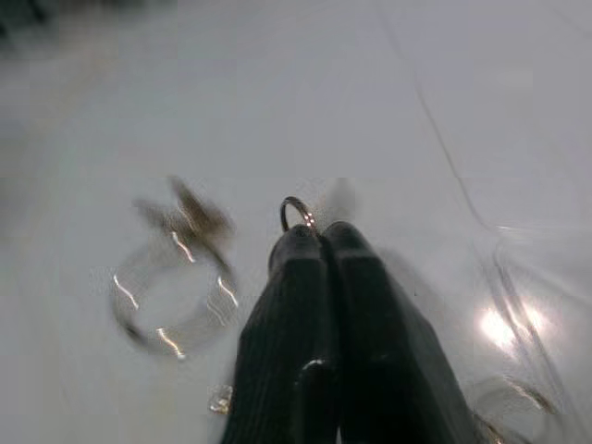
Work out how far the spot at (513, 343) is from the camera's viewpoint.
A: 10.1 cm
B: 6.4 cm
A

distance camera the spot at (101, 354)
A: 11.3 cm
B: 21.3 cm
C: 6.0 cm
A

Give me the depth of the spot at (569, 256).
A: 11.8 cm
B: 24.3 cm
A

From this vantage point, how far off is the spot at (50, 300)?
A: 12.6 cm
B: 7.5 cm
A

